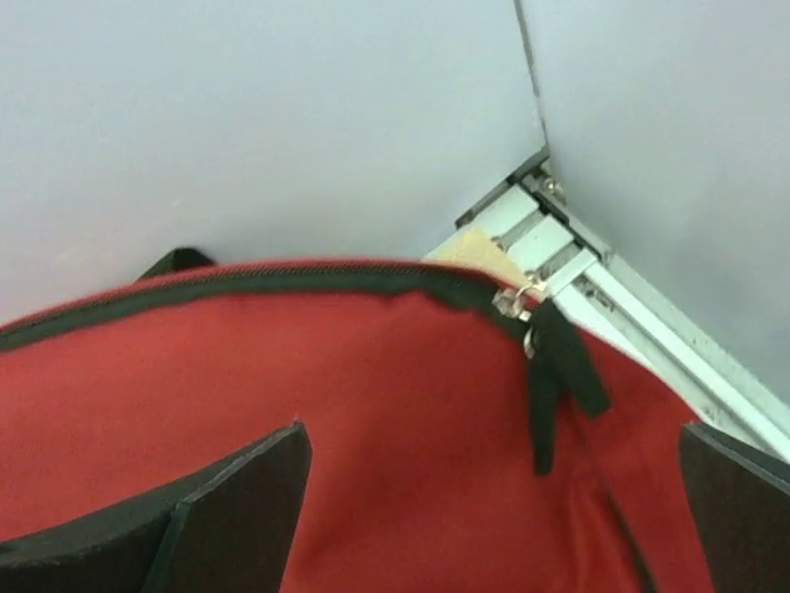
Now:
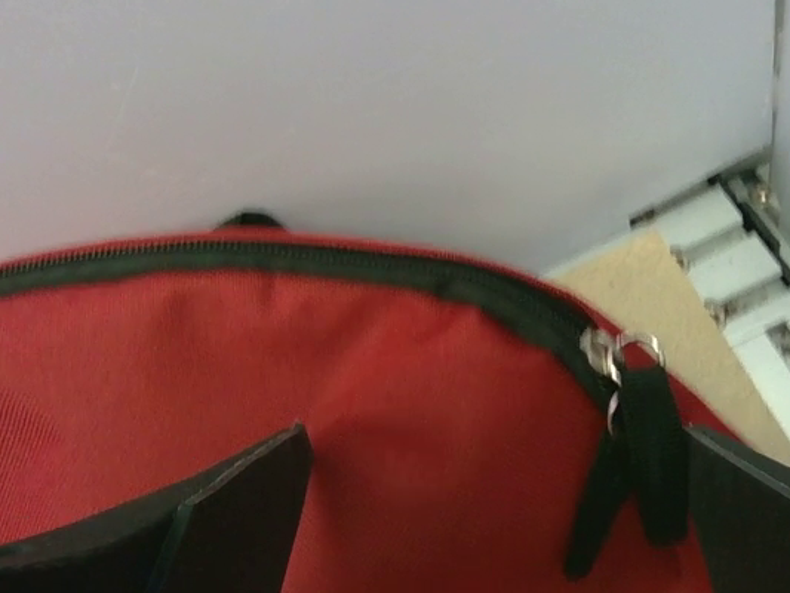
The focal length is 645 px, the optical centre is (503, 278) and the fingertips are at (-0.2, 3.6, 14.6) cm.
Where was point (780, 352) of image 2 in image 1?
[584, 294]
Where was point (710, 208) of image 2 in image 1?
[513, 201]
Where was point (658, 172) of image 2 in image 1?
[468, 183]
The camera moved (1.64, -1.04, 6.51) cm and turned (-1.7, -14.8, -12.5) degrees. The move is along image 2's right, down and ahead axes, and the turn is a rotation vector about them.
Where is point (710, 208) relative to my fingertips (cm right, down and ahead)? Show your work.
Same point in image 1: (513, 201)
Lens distortion: small
Without the rotation = (513, 201) rotated by (1.7, 14.8, 12.5) degrees = (703, 201)
Parallax in x = 703 - 710 = -7 px, too small to triangulate
Depth by eye ≈ 29.2 cm
Right of the camera = (x - centre x) * depth / focal length = (710 - 503) * 29.2 / 645 = 9.4 cm
Down from the camera = (y - centre y) * depth / focal length = (208 - 278) * 29.2 / 645 = -3.2 cm
From the fingertips = (right, down, depth) - fingertips = (9.4, -3.2, 29.2) - (-0.2, 3.6, 14.6) = (9.6, -6.8, 14.6) cm
Would the fingertips close on that exact spot? no
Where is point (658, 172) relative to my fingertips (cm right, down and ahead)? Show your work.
Same point in image 1: (468, 183)
Lens distortion: small
Without the rotation = (468, 183) rotated by (1.7, 14.8, 12.5) degrees = (660, 174)
Parallax in x = 660 - 658 = 2 px, too small to triangulate
Depth by eye ≈ 27.7 cm
Right of the camera = (x - centre x) * depth / focal length = (658 - 503) * 27.7 / 645 = 6.7 cm
Down from the camera = (y - centre y) * depth / focal length = (172 - 278) * 27.7 / 645 = -4.6 cm
From the fingertips = (right, down, depth) - fingertips = (6.7, -4.6, 27.7) - (-0.2, 3.6, 14.6) = (6.9, -8.2, 13.1) cm
Would the fingertips close on that exact spot? no
